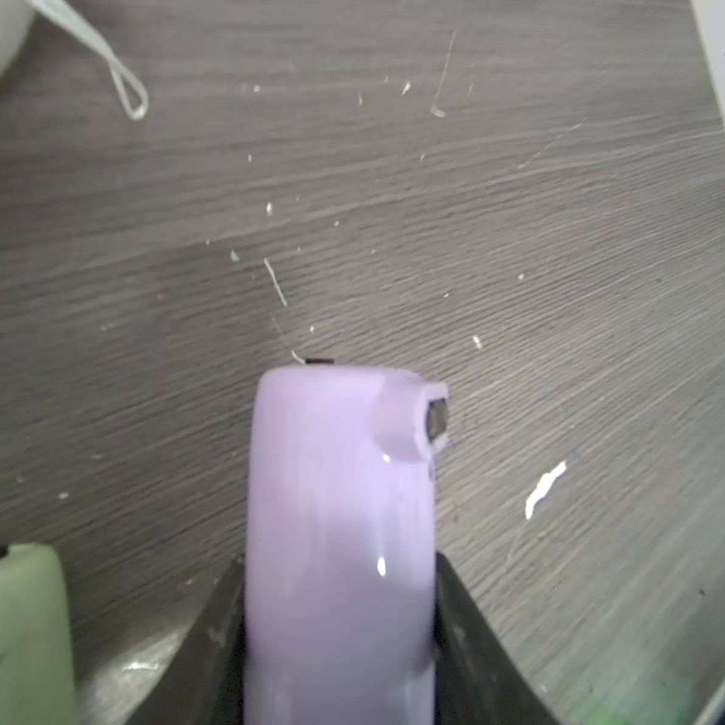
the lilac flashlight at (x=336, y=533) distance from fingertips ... 1.4 inches
